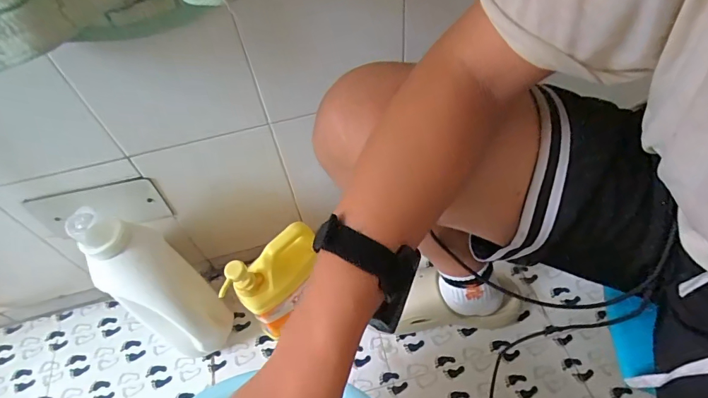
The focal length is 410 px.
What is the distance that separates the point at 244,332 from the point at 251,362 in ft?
0.21

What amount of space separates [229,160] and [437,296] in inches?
15.64

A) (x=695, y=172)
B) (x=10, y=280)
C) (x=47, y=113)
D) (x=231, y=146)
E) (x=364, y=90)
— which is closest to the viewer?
(x=695, y=172)

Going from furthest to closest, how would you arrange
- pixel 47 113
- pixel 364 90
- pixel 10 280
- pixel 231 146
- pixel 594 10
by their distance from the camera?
1. pixel 10 280
2. pixel 231 146
3. pixel 47 113
4. pixel 364 90
5. pixel 594 10

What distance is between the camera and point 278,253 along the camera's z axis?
1.960 ft

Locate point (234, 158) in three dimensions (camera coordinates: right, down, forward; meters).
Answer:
(-0.183, -0.062, 0.621)

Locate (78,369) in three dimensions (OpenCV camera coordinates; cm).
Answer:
(-49.5, 30.7, 73.0)

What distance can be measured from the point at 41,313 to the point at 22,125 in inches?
19.63

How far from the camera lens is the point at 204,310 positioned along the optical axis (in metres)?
0.63

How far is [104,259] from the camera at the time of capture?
522mm

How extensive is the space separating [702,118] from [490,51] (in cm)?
13.0

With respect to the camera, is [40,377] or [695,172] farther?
[40,377]

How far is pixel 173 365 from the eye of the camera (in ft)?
2.38

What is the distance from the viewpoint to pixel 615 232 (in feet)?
1.24

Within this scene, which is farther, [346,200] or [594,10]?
[346,200]

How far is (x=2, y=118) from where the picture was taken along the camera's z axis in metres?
0.44

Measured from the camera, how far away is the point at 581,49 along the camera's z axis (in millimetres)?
248

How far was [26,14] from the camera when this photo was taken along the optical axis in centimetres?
30.7

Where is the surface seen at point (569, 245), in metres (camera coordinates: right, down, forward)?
(0.212, 0.046, 0.400)

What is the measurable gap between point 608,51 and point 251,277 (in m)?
0.50

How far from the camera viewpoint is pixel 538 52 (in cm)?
25.2

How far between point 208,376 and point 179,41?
55.5 centimetres

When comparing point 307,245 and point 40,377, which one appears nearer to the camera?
point 307,245
